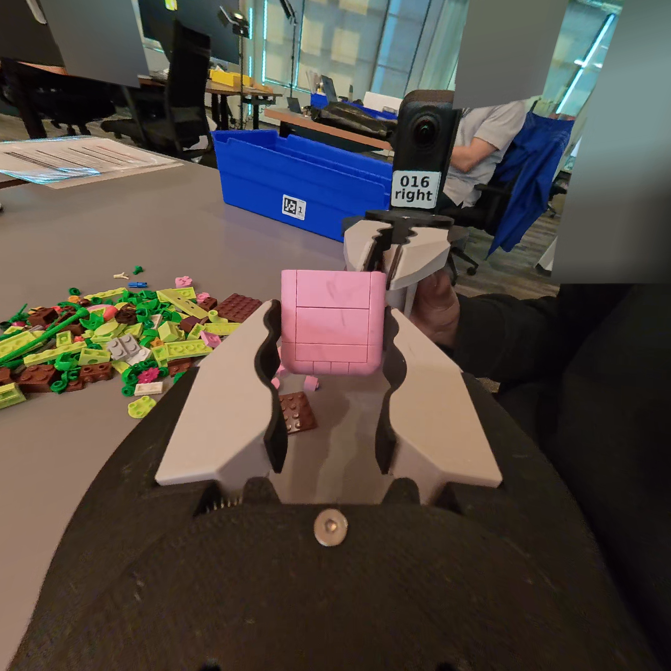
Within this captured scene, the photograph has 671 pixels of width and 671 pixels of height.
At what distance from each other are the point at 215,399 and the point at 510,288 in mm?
2691

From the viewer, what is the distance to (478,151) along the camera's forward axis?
4.870 feet

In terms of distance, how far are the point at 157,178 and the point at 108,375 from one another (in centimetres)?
48.5

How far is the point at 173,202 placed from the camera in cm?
45.1

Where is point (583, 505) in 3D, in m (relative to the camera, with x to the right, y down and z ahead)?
(0.159, 0.109, 0.181)

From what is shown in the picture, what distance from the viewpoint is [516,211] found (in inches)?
74.32

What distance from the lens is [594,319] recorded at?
0.906ft

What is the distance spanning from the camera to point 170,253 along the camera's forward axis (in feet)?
1.116

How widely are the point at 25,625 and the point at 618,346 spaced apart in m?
0.363

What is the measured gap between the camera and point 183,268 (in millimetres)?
324

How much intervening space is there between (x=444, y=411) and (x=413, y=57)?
6987 mm

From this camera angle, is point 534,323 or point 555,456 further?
point 534,323

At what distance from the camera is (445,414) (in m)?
0.076

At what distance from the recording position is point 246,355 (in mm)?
98

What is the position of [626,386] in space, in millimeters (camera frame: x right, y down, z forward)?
(197, 35, 191)

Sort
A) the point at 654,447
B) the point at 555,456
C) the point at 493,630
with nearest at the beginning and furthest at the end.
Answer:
the point at 493,630 < the point at 654,447 < the point at 555,456

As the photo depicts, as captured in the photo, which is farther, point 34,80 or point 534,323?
point 34,80

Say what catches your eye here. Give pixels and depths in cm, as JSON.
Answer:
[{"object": "grey table", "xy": [181, 236], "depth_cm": 37.6}, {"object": "pink brick assembly", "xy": [332, 326], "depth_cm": 12.5}, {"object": "brown plate", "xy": [296, 410], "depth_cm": 21.0}, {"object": "blue bin", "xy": [301, 181], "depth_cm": 42.5}]
